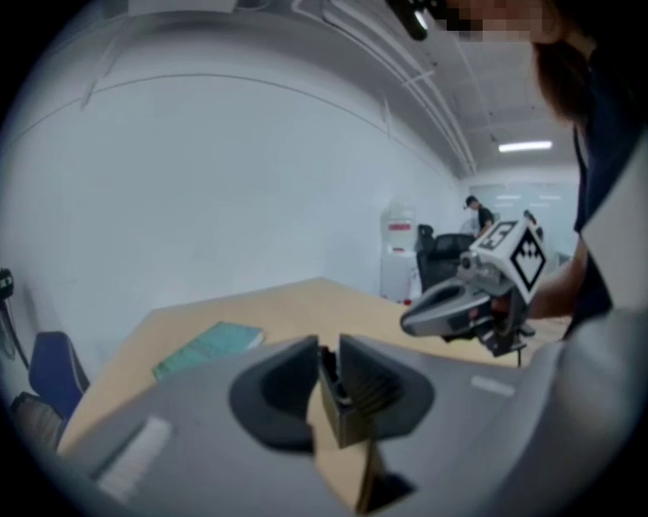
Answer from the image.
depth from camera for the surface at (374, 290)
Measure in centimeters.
137.5 centimetres
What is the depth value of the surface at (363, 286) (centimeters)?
128.5 centimetres
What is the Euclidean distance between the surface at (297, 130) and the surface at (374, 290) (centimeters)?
141.1 centimetres
